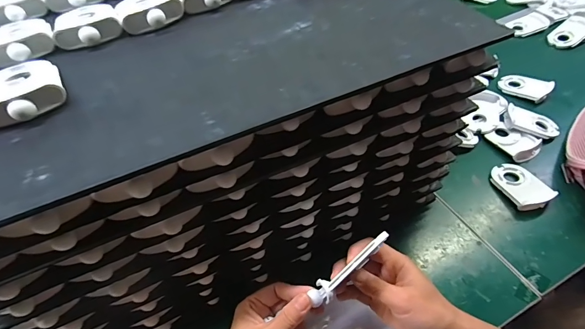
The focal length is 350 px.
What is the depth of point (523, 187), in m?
0.486
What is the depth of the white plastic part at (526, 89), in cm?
63.1
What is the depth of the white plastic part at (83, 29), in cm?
33.5
